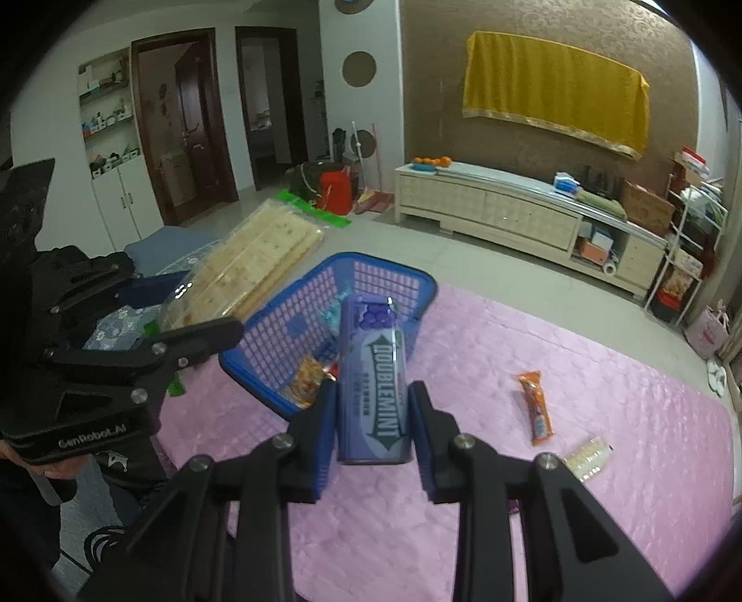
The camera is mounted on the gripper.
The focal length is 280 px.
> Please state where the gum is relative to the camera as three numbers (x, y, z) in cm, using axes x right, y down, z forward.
(0.0, 2.8, 11.2)
